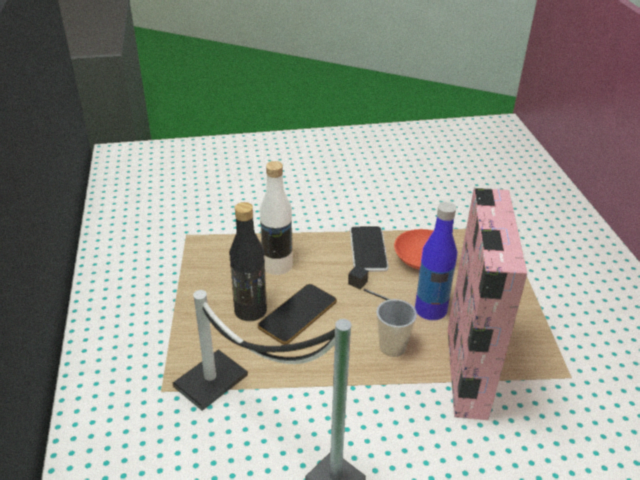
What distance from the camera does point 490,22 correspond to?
3.304m

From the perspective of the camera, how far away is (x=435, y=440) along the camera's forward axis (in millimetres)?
1041

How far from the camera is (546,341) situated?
1.205 m

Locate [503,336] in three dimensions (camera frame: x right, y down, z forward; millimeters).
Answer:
(255, 134, 955)

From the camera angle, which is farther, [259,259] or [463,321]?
[259,259]

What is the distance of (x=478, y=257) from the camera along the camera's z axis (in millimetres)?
949

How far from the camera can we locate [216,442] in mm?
1033

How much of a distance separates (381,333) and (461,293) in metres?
0.153

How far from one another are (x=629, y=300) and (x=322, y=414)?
63.8 cm

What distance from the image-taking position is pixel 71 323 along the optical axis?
122.3 centimetres

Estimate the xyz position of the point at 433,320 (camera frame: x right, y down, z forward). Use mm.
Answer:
(205, 146, 1241)

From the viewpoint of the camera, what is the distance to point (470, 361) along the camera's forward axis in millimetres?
992

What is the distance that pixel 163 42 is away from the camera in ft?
12.922

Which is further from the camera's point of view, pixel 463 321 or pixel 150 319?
pixel 150 319

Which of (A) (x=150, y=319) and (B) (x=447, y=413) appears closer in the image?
(B) (x=447, y=413)

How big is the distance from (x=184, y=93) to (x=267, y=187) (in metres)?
2.368

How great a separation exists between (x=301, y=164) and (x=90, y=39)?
3.307 ft

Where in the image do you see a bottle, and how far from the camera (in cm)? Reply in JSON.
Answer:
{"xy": [276, 222], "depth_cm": 125.4}
